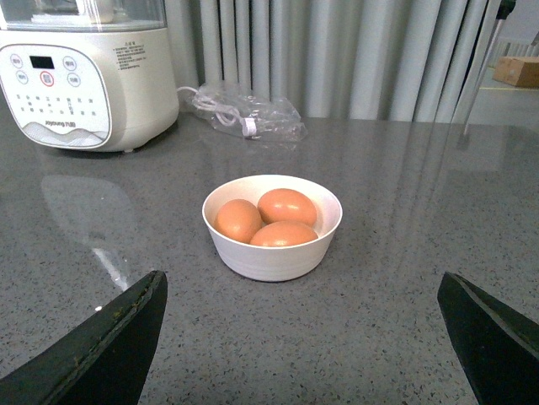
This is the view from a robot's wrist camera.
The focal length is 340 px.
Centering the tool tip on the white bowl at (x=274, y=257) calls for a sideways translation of 0.6 cm left.
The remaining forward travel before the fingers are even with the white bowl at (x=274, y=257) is 11.7 cm.
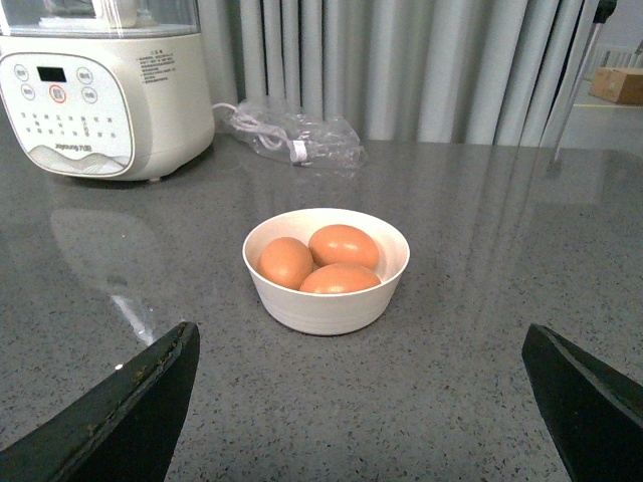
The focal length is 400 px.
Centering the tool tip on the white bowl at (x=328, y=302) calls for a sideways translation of 0.5 cm left.
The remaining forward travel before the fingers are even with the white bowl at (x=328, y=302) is 11.6 cm.
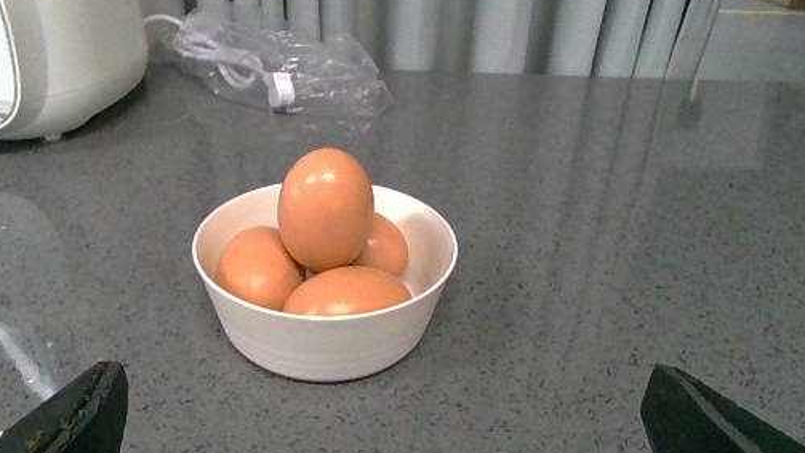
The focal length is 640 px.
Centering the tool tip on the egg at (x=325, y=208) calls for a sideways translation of 0.7 cm left.
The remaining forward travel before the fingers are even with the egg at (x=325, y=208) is 16.1 cm.
